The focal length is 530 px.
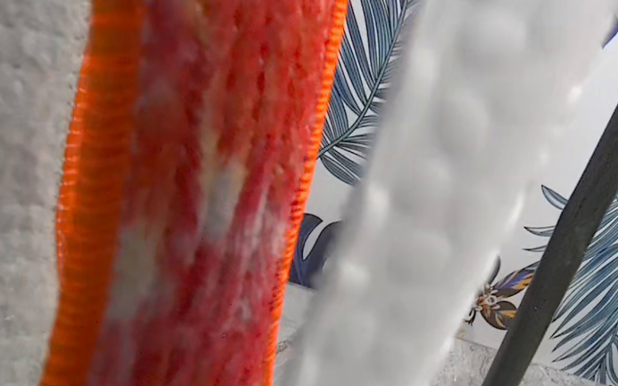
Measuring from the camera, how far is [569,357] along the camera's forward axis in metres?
0.644

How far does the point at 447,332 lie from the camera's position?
60mm

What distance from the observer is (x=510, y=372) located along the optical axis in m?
0.236

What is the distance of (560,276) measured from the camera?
0.715ft

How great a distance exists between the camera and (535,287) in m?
0.223

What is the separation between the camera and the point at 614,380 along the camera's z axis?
25.40 inches

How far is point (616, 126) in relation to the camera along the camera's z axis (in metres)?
0.198

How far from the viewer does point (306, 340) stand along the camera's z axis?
0.061m
